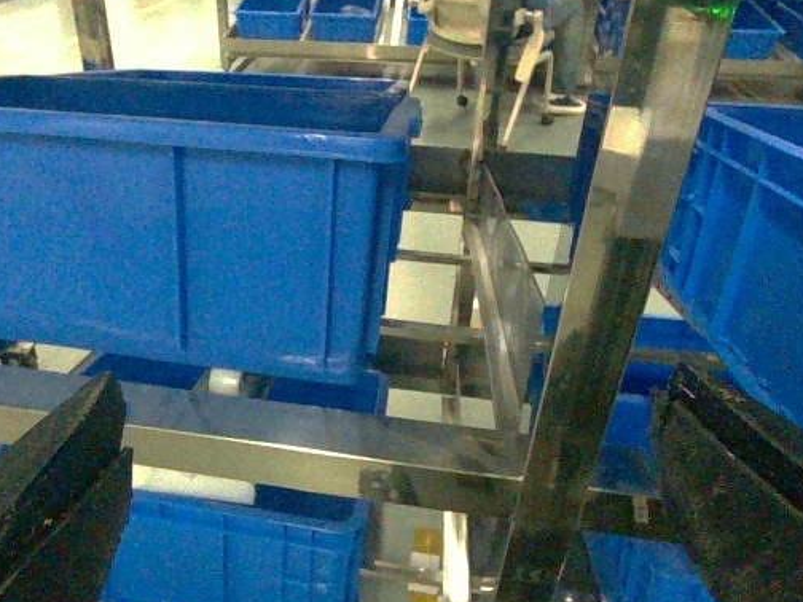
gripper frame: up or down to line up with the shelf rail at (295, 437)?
down

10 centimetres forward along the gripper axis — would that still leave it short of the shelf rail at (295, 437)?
yes

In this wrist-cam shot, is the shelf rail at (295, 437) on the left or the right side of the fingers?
left

